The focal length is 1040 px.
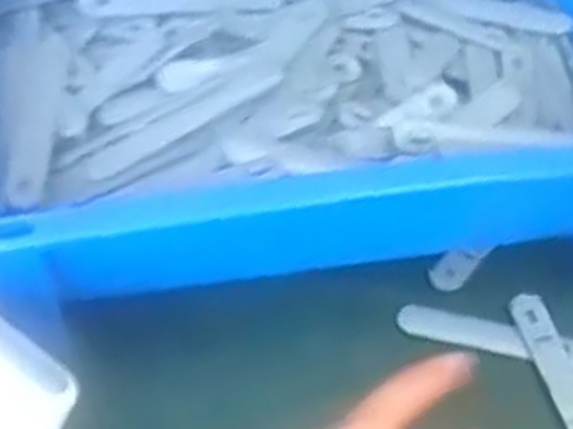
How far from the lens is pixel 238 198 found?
1.367 feet

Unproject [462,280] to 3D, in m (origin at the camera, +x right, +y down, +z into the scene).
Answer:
(0.079, 0.030, 0.463)

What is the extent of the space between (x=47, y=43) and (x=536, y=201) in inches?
9.06

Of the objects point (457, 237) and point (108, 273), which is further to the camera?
point (457, 237)

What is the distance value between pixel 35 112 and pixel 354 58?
14.7 cm

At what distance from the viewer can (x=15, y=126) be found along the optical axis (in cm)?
44.2

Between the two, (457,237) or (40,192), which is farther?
(457,237)

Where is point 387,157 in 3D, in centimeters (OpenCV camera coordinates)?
(4.2, -2.4, 43.4)

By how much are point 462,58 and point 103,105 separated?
169 mm

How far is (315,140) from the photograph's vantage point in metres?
0.439

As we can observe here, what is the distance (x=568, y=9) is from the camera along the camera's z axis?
0.501 m

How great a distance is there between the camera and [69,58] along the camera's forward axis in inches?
18.51

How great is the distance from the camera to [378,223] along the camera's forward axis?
467mm

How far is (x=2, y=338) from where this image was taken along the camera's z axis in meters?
0.346

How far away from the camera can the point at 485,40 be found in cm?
49.7

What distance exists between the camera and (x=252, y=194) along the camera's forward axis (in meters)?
0.419

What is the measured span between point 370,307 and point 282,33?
133 millimetres

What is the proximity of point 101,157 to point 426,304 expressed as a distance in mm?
153

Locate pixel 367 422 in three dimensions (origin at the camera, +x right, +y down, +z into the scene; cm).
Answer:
(2.6, 6.6, 32.6)
